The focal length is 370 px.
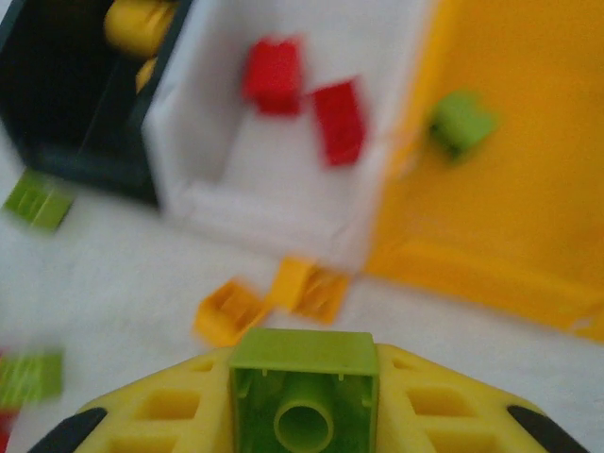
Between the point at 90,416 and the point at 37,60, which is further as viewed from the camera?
the point at 37,60

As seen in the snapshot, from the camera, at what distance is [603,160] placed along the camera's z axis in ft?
0.684

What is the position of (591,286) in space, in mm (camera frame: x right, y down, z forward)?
(144, 29, 181)

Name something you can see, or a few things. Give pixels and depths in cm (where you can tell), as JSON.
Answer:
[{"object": "orange bin", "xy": [514, 179], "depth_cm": 21.9}, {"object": "white bin", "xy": [274, 203]}]

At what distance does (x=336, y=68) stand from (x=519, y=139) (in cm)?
12.7

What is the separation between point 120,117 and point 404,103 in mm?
223

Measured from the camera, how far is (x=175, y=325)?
244 mm

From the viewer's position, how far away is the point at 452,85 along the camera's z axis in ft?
0.778

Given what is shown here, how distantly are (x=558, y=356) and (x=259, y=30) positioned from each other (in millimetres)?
268

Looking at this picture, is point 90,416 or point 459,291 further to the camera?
point 459,291

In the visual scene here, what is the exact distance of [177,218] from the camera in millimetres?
224

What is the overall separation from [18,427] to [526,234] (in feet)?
1.143

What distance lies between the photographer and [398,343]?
21.6cm

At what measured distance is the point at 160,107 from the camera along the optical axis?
18.6cm

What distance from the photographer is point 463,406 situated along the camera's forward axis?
0.068m

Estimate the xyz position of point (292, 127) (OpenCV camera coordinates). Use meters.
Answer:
(-0.004, -0.069, 0.254)

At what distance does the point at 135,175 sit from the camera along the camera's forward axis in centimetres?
22.1

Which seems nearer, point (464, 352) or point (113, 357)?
point (464, 352)
